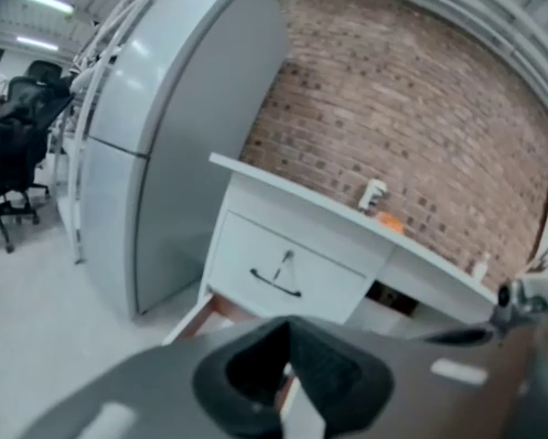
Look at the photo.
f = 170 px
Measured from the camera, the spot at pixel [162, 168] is 47.1 cm away.
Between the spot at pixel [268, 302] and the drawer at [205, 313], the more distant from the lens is the drawer at [205, 313].
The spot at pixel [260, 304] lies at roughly 33.4 cm from the camera.
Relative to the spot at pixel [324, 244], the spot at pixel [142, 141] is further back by 9.2 cm.
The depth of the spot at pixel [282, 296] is 31.4 cm.
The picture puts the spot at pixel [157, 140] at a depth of 40.9 cm.
